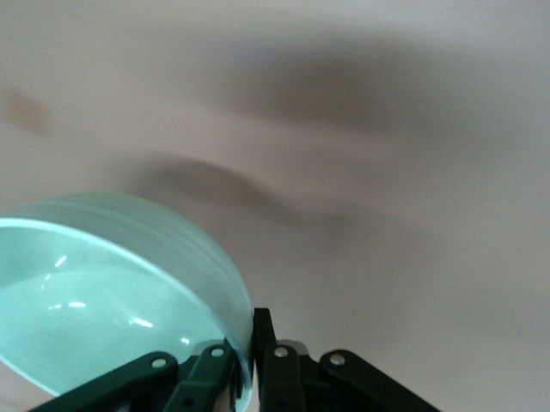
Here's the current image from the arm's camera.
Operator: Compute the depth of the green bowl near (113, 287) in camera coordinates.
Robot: 17.0 cm
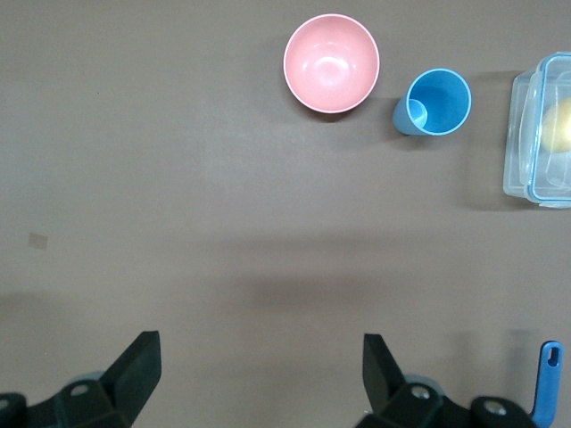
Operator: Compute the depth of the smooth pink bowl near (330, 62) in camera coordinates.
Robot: 51.8 cm
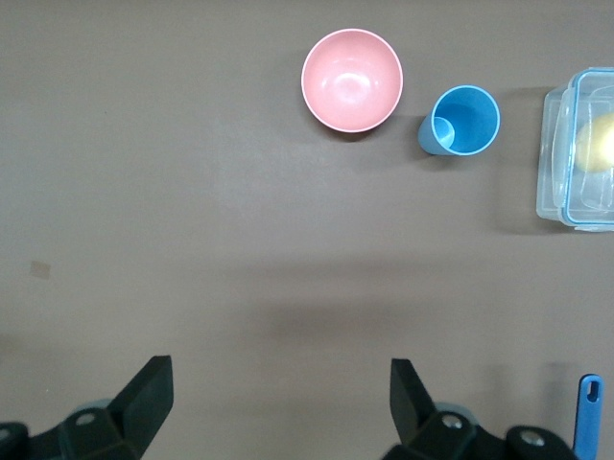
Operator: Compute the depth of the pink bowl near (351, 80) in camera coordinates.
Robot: 52.8 cm
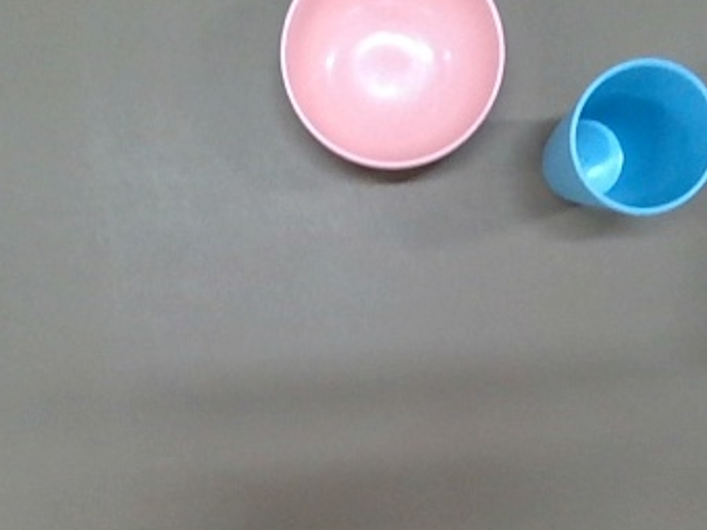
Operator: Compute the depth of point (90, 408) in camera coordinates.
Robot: 54.4 cm
